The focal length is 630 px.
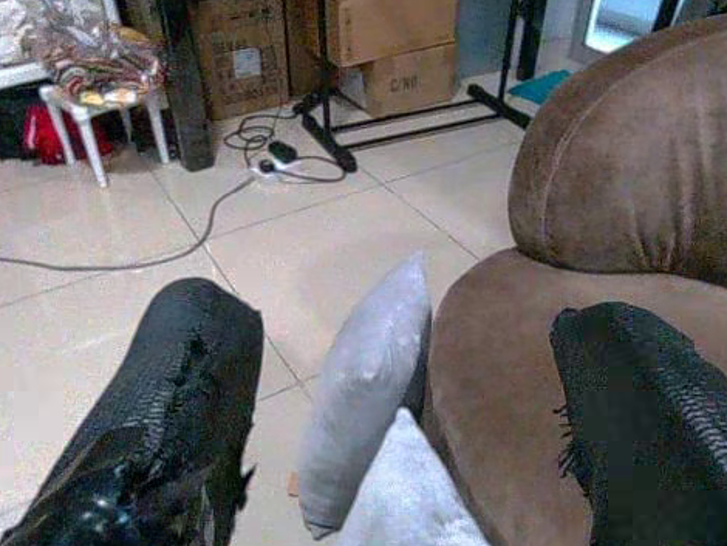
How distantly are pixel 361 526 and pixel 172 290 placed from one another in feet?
2.058

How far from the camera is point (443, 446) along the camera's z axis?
0.708 meters

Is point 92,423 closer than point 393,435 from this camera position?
Yes

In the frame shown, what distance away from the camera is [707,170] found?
2.631 feet

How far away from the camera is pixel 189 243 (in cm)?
158.9

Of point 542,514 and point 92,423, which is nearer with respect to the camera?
point 92,423

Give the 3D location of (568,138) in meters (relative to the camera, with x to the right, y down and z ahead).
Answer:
(0.265, -0.173, 0.806)

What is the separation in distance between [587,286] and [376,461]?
0.367 metres

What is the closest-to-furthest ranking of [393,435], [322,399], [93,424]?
[93,424], [393,435], [322,399]

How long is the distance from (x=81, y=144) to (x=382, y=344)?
5.027 ft

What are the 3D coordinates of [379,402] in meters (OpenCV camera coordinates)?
(0.020, 0.159, 0.768)

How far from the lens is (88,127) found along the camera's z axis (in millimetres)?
1697

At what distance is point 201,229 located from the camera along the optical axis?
1.636m

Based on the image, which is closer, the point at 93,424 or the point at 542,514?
the point at 93,424

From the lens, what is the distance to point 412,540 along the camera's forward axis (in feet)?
1.946

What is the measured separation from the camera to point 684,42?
79.9 cm

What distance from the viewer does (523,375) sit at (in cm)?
70.4

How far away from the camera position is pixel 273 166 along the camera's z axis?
5.941 feet

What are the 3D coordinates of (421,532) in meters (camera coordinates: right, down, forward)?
(0.055, 0.246, 0.598)

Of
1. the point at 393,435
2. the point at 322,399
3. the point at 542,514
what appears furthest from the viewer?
the point at 322,399

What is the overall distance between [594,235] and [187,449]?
0.849m

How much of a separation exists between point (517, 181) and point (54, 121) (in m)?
1.518

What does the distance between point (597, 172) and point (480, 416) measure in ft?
1.180
